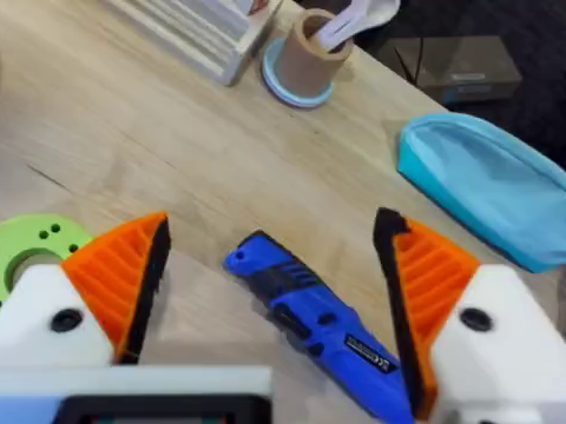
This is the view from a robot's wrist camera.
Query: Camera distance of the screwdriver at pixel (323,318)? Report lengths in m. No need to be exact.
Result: 0.33 meters
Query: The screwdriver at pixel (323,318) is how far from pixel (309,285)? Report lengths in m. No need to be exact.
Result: 0.03 meters
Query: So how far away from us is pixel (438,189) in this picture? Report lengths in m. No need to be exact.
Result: 0.45 meters
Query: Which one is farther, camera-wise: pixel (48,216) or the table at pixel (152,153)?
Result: the table at pixel (152,153)
